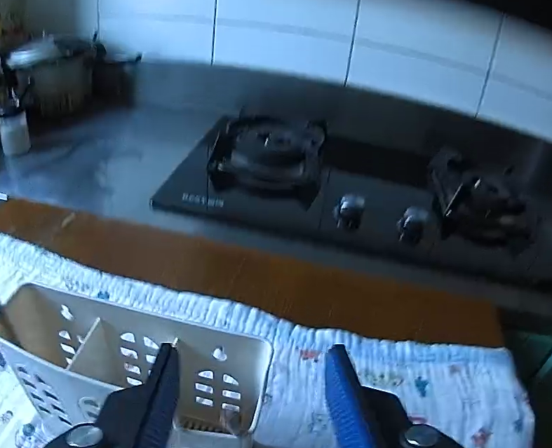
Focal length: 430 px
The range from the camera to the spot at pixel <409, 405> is four hundred four millimetres.
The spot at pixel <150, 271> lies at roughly five hundred thirty-five millimetres from the camera.
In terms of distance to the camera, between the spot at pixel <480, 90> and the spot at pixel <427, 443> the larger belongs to the spot at pixel <480, 90>.
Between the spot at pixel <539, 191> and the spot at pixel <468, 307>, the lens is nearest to the spot at pixel <468, 307>.
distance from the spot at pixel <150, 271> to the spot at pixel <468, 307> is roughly four hundred thirty-three millimetres
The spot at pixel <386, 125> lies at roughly nine hundred ninety-one millimetres from the camera.
